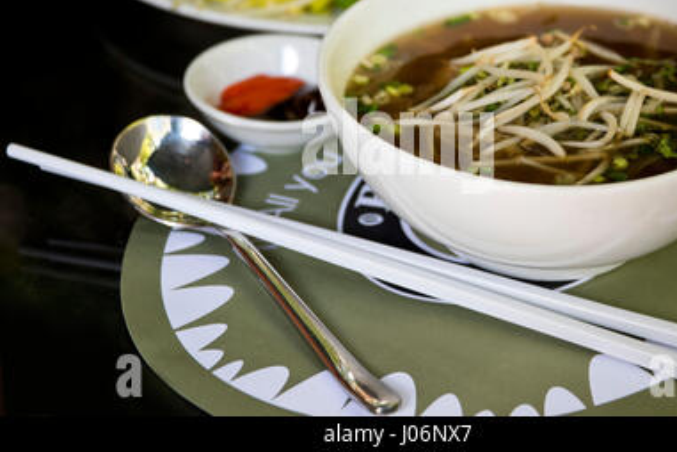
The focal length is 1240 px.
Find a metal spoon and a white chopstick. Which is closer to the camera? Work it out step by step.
Metal spoon: at (217, 180), depth ≈ 48.2 cm
White chopstick: at (381, 267), depth ≈ 40.9 cm
Depths: 40.9 < 48.2
Answer: white chopstick
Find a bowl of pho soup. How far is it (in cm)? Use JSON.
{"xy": [551, 109], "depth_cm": 45.7}
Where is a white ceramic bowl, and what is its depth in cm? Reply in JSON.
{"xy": [548, 209], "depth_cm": 38.5}
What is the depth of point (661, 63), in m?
0.488
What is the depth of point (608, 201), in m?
0.382
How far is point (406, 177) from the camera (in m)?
0.400
